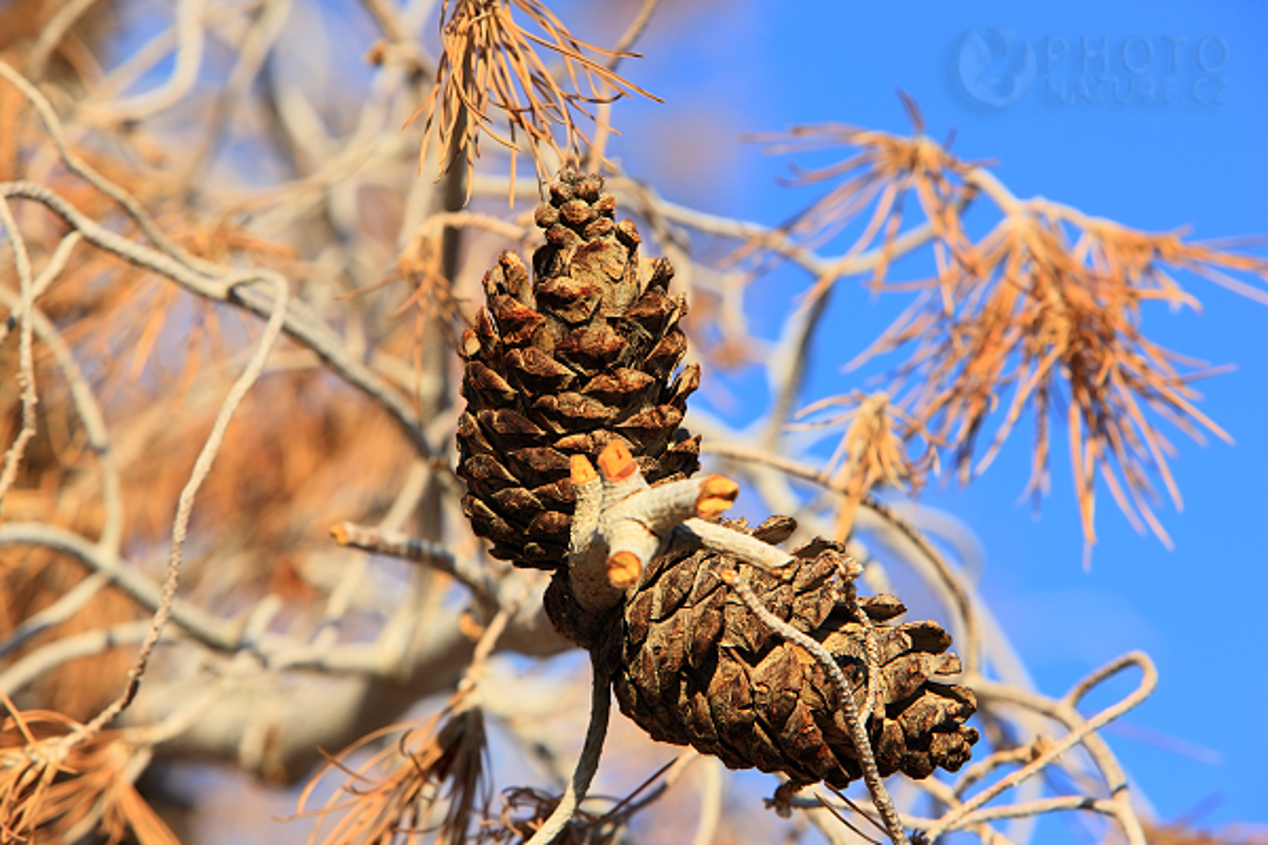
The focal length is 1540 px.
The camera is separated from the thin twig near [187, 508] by 13 inches.
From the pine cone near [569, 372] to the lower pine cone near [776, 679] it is 3 inches.
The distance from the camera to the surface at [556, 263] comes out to 12 inches.
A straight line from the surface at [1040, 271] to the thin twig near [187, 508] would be 11 inches long.
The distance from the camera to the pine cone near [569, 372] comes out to 12 inches.
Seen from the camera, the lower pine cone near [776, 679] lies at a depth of 11 inches.
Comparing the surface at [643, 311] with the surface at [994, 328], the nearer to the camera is the surface at [643, 311].
